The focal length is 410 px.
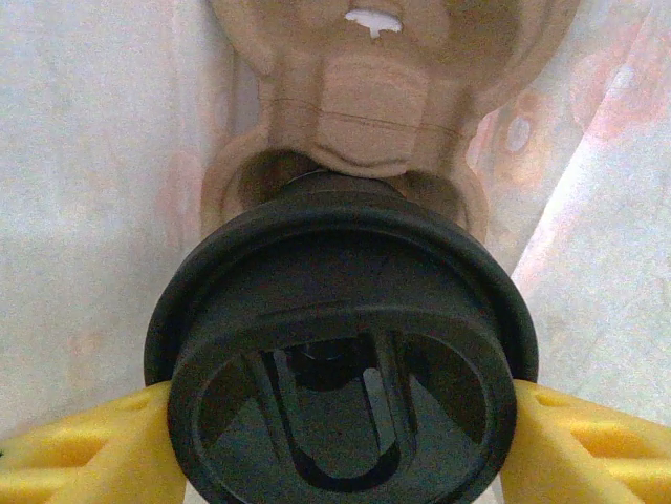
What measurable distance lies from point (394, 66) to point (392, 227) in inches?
2.74

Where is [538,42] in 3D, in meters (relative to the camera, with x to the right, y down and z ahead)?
(0.065, -0.067, 0.132)

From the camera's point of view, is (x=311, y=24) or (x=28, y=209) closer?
(x=311, y=24)

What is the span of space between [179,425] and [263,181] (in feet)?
0.304

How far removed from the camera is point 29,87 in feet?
0.517

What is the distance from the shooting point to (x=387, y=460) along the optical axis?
0.283 feet

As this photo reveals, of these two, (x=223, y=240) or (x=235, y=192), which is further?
(x=235, y=192)

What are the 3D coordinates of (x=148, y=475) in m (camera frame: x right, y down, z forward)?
(-0.033, 0.039, 0.072)

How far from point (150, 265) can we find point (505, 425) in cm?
17.0

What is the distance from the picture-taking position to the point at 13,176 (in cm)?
17.3

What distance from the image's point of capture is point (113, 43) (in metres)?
0.152

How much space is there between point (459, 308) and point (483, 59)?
3.76 inches

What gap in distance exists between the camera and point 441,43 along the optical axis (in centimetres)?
13.5

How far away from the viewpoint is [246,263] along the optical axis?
8.7 cm

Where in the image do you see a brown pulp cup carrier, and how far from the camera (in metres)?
(367, 95), 0.131 metres

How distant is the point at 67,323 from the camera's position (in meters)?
0.208

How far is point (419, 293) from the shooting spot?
0.075m

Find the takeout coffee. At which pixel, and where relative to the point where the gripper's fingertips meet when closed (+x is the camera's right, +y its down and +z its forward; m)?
[336, 357], offset (-0.002, -0.014, -0.012)
